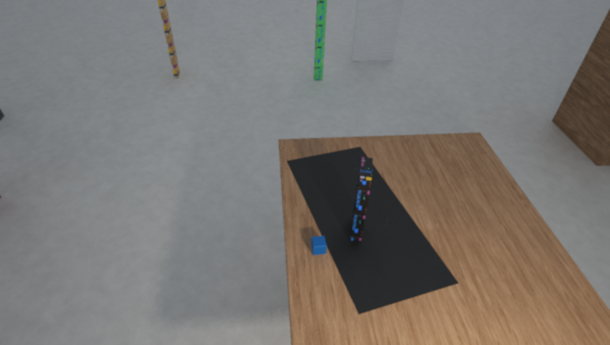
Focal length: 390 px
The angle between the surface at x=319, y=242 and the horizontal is 2°.
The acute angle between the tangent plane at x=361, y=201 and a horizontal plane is 90°.
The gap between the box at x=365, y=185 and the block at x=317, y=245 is 8.4 cm.
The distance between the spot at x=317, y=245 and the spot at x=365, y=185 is 23.6 cm.
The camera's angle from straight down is 49°.
